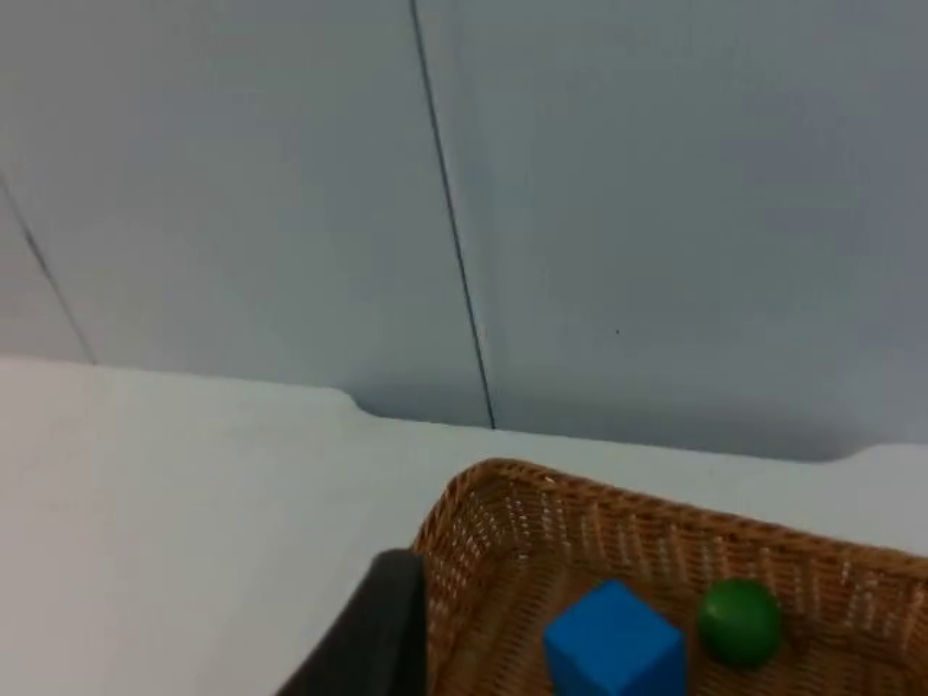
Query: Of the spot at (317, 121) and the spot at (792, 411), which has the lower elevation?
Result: the spot at (792, 411)
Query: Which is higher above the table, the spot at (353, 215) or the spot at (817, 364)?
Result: the spot at (353, 215)
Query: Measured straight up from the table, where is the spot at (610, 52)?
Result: 11 inches
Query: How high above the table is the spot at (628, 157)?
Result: 9 inches
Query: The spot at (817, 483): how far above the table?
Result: 0 inches
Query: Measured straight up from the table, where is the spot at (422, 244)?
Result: 6 inches
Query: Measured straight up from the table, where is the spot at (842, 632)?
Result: 1 inch
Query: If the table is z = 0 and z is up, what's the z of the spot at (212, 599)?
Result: 0 inches
